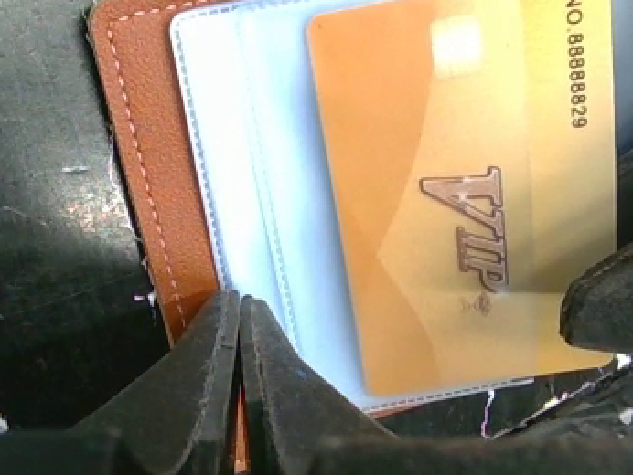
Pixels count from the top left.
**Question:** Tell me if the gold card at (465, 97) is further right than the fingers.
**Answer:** yes

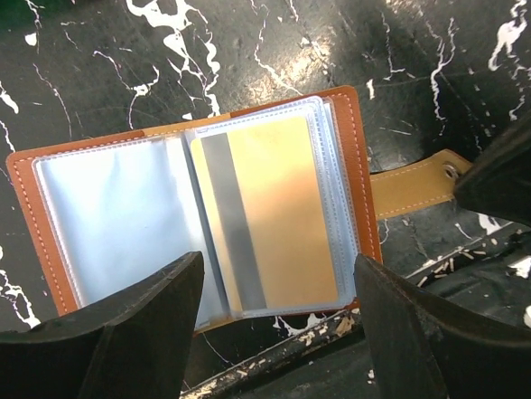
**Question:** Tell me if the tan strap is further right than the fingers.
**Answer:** yes

